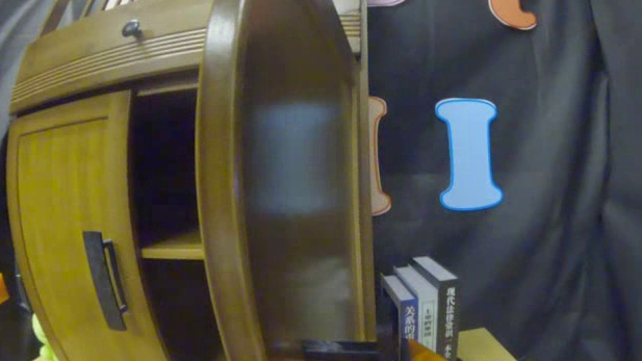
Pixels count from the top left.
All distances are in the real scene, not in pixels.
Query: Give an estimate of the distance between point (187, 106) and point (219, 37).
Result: Approx. 0.342 m
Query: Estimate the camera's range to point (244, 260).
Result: Approx. 0.102 m
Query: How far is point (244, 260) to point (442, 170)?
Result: Approx. 0.758 m
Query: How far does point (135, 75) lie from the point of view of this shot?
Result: Approx. 0.324 m
